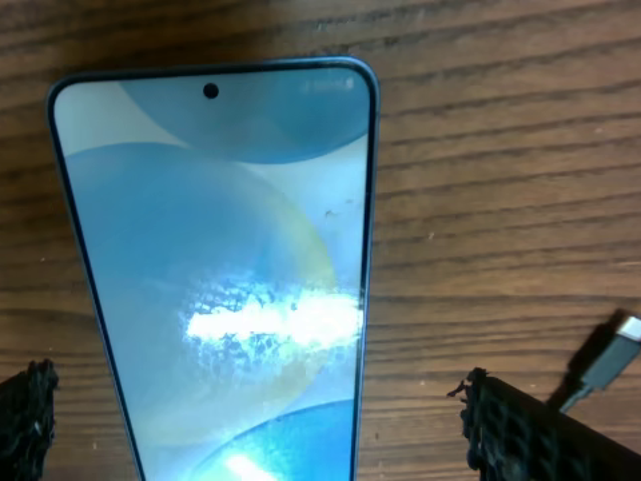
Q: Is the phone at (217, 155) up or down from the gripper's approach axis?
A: Up
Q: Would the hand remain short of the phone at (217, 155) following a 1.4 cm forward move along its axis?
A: Yes
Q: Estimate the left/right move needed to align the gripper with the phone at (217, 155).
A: 0.4 in left
